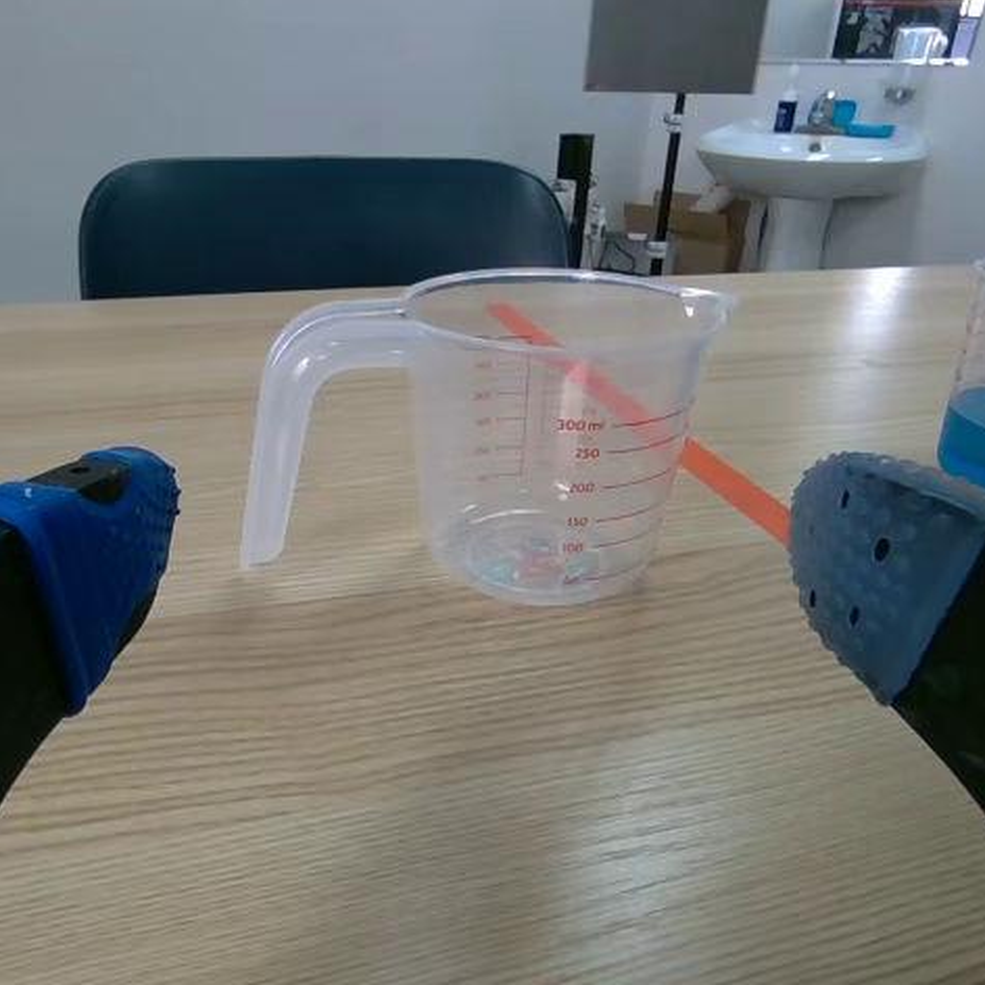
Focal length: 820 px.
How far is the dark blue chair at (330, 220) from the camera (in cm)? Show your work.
Real span ≈ 42.7 cm
Edge pixels: (81, 231), (562, 210)
Apparent span = sqrt((562 - 81)^2 + (231 - 210)^2) = 481 px
Depth = focal length * real span / apparent span = 820 * 42.7 / 481 = 72.8 cm
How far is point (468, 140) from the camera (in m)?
1.87
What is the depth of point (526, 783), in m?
0.19
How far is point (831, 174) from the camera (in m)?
2.02
